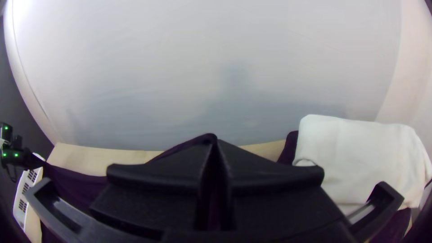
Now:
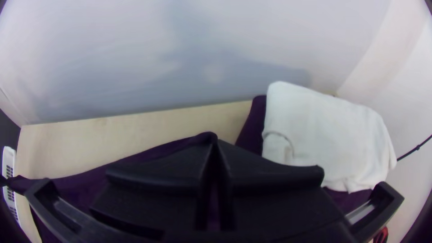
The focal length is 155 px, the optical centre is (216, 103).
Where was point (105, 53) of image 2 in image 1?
[150, 93]
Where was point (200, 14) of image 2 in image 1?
[235, 60]
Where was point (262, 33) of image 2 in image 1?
[292, 73]
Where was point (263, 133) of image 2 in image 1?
[293, 162]
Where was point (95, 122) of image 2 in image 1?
[134, 153]
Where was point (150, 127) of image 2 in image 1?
hidden
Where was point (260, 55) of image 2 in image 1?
[294, 95]
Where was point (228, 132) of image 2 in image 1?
hidden
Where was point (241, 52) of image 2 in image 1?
[276, 94]
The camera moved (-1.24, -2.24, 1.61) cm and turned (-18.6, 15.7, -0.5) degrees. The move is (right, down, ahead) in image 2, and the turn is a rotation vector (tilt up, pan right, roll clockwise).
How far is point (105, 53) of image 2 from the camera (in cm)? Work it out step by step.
Same point in image 1: (150, 93)
Lens distortion: too large to triangulate
Estimated depth ~ 28.7 cm
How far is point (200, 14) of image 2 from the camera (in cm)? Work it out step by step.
Same point in image 1: (235, 60)
Lens distortion: too large to triangulate
Estimated depth ~ 27.0 cm
